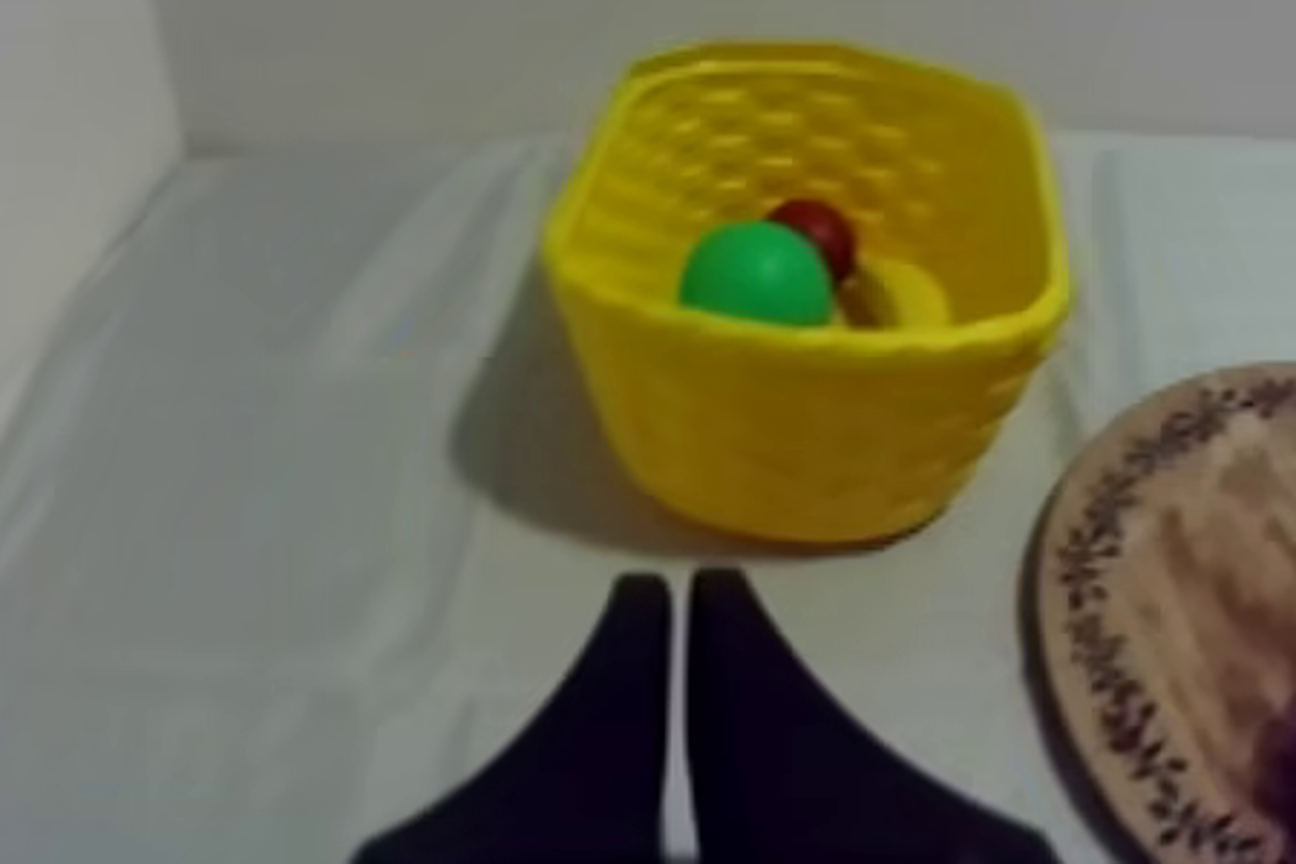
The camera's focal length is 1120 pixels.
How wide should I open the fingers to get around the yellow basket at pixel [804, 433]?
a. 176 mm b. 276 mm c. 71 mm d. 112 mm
a. 176 mm

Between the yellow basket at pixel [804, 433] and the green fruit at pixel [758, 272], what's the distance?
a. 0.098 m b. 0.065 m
a. 0.098 m

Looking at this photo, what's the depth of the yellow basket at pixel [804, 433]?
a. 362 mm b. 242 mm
a. 362 mm

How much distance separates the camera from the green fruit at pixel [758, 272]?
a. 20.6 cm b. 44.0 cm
b. 44.0 cm

